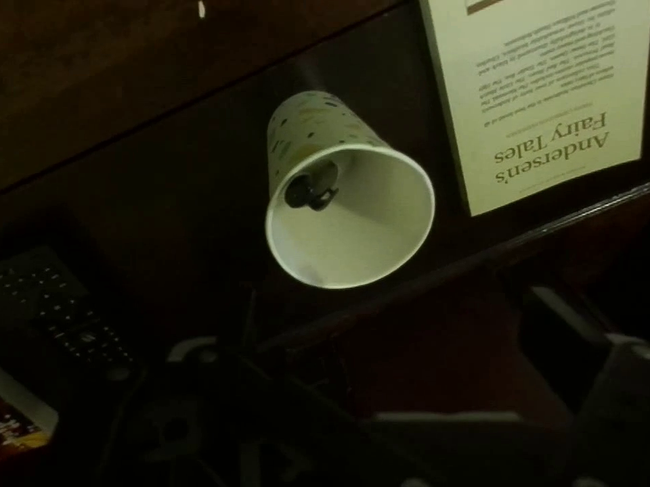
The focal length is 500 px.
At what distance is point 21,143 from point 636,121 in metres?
0.408

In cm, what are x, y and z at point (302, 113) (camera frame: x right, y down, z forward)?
(-1.3, -7.5, 28.6)

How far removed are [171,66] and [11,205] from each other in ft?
0.481

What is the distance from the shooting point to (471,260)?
1.409 ft

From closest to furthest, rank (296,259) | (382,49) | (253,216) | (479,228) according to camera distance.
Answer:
1. (296,259)
2. (382,49)
3. (253,216)
4. (479,228)

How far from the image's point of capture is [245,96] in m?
0.316

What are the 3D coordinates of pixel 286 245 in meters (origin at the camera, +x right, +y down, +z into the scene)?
(-0.021, 0.001, 0.271)

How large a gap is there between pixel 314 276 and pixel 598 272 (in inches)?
11.93

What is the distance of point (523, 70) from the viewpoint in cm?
31.7

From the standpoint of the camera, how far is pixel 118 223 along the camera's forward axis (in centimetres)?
34.9

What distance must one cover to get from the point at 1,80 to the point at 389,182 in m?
0.237

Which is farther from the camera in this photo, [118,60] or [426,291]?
[426,291]

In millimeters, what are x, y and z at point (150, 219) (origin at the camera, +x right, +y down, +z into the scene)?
(-126, -17, 353)

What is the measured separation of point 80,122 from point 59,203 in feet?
0.203

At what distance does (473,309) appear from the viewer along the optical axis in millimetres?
426

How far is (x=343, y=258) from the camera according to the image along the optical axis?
28.9 cm

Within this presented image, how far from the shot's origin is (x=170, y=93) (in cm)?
30.8

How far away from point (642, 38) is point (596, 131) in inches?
2.41

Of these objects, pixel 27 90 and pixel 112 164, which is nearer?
pixel 27 90

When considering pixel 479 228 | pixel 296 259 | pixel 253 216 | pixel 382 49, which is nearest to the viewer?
pixel 296 259

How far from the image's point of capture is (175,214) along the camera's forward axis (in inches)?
13.95

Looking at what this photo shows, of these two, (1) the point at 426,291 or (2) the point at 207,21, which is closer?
(2) the point at 207,21

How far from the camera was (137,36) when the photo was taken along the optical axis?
0.288 meters
